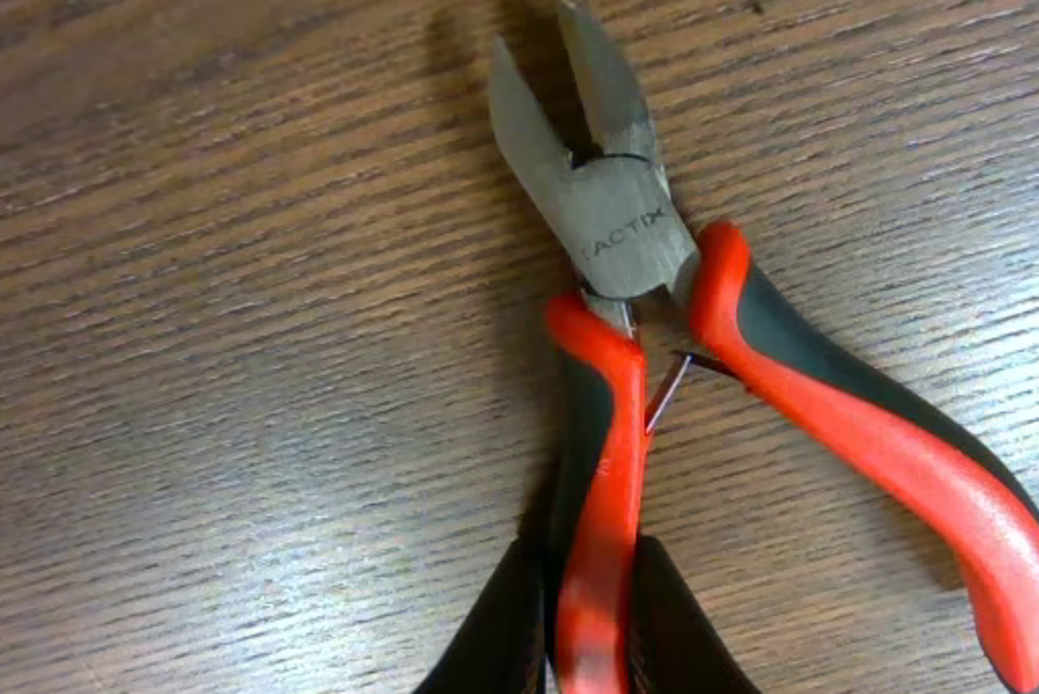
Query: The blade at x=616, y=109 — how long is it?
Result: 1.5 cm
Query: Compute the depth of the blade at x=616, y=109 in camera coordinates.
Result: 7.1 cm
